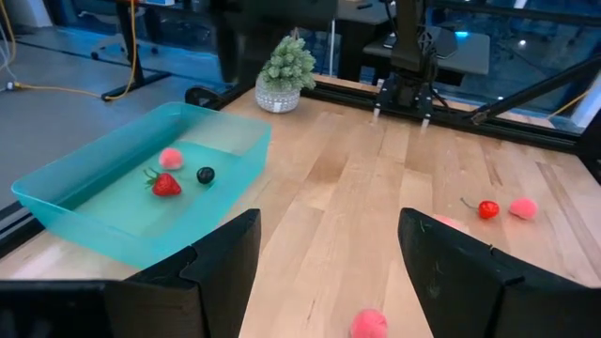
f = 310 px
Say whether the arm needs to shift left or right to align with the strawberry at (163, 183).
left
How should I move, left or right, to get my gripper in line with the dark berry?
left
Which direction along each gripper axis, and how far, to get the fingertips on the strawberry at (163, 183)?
left: 19.1 cm, down: 9.2 cm, forward: 26.6 cm
